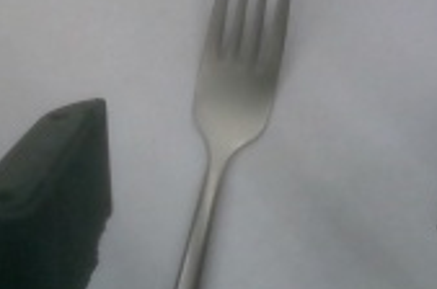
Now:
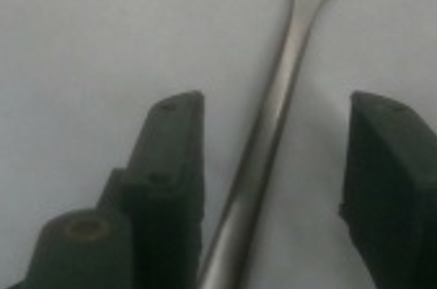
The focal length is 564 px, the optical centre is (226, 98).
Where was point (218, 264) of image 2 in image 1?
out of view
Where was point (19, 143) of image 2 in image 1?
hidden
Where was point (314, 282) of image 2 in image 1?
out of view
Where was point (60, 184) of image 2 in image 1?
out of view
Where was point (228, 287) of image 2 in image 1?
out of view
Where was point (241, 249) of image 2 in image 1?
out of view
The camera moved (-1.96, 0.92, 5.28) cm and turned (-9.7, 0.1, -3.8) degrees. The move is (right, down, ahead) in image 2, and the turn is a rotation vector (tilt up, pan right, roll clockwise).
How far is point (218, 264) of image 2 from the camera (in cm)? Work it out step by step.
Same point in image 1: out of view, so can't triangulate
Depth by eye ~ 11.9 cm
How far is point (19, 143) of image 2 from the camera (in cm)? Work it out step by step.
Same point in image 1: hidden, so can't triangulate
Depth by eye ~ 12.4 cm
